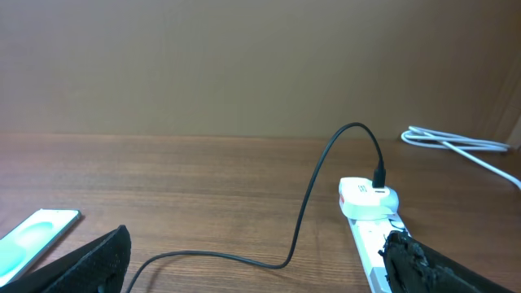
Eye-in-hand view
**In this image, how far are the gripper's fingertips from the phone seen at x=28, y=241?**
381 mm

